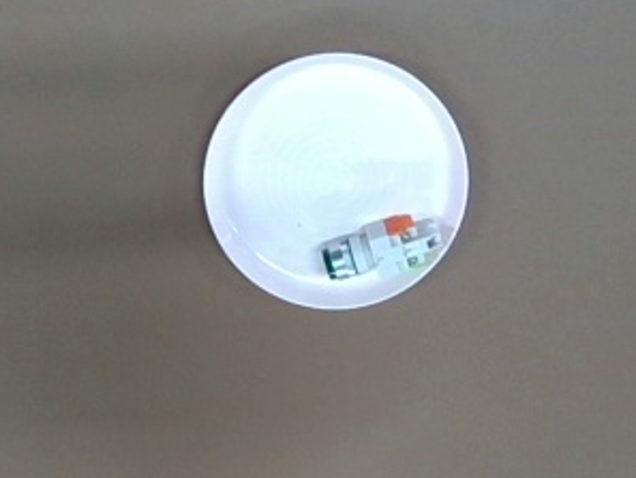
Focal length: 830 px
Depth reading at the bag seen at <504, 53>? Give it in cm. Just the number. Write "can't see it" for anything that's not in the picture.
can't see it
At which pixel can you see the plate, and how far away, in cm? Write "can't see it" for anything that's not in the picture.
<307, 157>, 58.8cm
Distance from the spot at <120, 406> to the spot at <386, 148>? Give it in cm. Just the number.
28.9
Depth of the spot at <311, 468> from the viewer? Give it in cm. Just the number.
67.2
